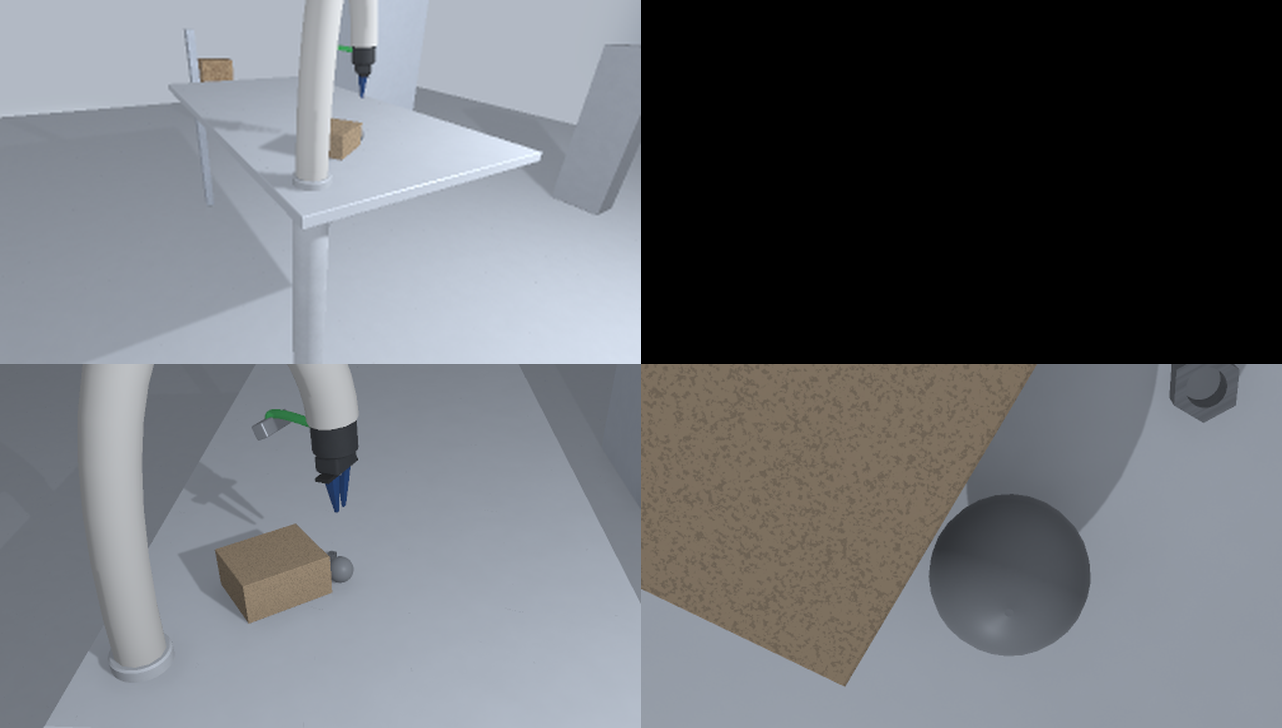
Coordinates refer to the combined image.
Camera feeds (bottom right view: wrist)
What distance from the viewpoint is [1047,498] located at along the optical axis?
25.2cm

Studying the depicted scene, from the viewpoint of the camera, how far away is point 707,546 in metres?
0.19

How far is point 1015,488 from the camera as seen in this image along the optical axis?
0.826 feet

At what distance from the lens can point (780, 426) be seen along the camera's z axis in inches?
6.93

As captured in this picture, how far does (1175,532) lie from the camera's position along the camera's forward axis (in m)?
0.25

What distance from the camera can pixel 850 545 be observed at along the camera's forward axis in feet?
0.61

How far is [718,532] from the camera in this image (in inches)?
7.32

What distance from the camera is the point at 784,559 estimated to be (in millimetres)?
187
